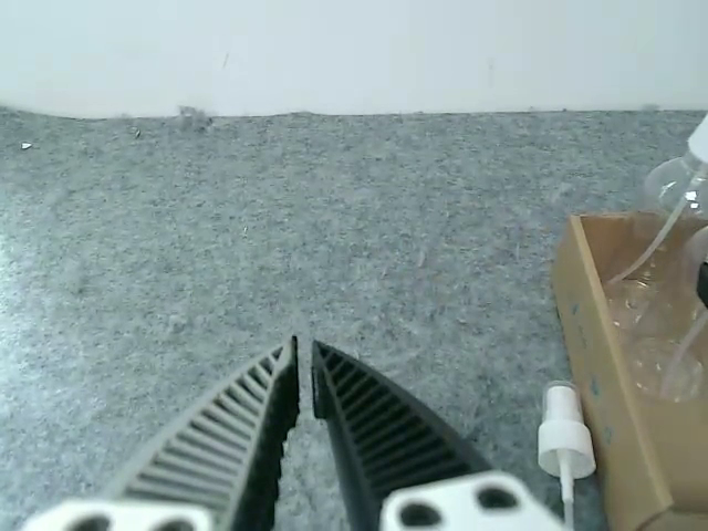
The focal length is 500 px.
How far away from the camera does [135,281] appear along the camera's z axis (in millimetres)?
357

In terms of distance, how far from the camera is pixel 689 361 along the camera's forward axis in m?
0.282

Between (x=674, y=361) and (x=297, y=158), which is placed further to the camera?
(x=297, y=158)

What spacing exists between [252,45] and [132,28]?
11.7 centimetres

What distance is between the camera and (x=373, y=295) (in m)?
0.336

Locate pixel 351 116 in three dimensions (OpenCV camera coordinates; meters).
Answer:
(-0.002, -0.151, 0.495)

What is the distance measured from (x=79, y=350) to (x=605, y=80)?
20.42 inches

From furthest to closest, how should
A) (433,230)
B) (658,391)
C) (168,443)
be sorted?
(433,230) → (658,391) → (168,443)

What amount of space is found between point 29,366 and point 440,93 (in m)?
0.430

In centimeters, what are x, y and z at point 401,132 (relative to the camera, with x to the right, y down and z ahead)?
(4.6, -13.0, 47.4)

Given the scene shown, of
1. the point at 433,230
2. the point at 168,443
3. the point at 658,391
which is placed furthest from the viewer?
the point at 433,230

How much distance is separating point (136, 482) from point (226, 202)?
0.348m

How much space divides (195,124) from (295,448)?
0.363 m

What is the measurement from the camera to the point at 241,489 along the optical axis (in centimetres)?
8.0

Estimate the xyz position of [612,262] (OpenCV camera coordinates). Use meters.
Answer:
(0.166, -0.004, 0.320)

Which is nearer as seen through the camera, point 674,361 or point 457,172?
point 674,361

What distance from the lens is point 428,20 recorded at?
46.6 centimetres

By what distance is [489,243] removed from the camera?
0.364m

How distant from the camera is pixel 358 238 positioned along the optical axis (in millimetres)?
375

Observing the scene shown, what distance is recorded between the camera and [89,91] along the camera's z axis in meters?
0.532

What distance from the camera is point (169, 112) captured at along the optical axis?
0.540 m

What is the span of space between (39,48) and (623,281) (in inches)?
22.64

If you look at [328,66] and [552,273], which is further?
[328,66]
